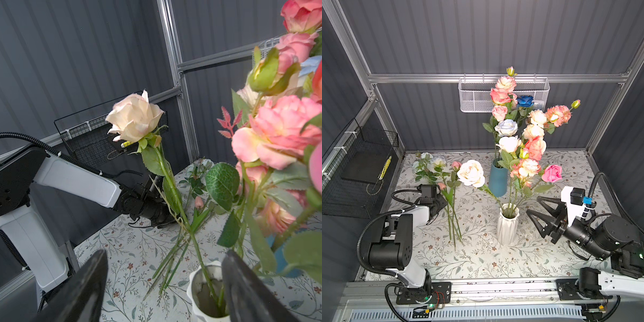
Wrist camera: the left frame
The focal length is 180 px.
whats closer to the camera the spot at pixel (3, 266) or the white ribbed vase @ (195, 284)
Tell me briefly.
Going with the white ribbed vase @ (195, 284).

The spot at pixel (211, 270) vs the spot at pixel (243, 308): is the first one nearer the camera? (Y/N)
N

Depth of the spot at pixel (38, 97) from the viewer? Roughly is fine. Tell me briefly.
61 cm.

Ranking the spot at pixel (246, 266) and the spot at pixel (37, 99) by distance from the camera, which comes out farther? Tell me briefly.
The spot at pixel (37, 99) is deeper.

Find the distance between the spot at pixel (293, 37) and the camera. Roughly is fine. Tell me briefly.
It's 27 cm away.

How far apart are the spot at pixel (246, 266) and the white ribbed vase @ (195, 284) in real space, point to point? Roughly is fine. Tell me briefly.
Estimated: 20 cm.

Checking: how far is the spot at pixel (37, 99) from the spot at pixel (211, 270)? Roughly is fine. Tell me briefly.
I get 68 cm.

